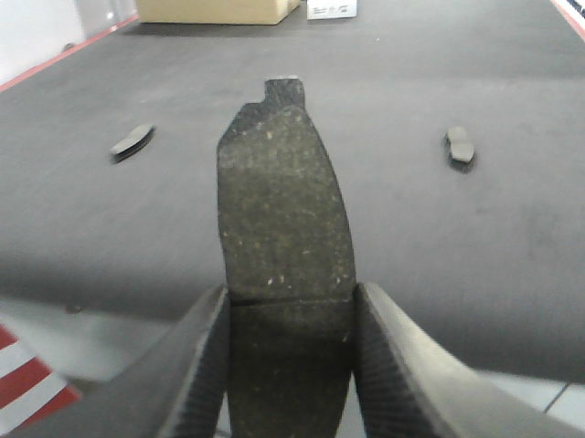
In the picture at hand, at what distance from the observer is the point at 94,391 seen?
76 millimetres

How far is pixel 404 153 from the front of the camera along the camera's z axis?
660 mm

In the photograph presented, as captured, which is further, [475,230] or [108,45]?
[108,45]

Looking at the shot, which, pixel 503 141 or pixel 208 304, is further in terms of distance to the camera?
pixel 503 141

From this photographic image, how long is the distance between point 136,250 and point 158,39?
3.007 feet

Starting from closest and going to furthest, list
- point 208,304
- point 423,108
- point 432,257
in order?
point 208,304 → point 432,257 → point 423,108

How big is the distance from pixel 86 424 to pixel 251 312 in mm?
57

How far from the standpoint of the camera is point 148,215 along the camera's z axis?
592 mm

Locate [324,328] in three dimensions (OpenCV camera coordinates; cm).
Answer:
(0.8, 3.2, 11.8)

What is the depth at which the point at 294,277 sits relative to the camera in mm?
118

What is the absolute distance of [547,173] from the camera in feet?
1.936

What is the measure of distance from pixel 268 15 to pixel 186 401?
4.412 ft

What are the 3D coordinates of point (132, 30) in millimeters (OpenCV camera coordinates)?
(-484, -525, 1375)

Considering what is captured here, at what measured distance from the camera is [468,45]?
1.032 metres

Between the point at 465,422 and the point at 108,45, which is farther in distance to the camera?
the point at 108,45

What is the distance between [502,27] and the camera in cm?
111.6

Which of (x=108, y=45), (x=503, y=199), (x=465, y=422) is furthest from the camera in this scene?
(x=108, y=45)

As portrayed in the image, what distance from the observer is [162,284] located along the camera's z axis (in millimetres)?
510

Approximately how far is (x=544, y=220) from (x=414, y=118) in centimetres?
29.3

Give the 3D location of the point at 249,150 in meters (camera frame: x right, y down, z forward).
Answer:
(-0.011, -0.014, 0.117)

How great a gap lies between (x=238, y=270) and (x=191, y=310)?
1.6 cm

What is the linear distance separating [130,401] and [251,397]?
5.7 cm

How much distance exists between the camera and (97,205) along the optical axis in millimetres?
622
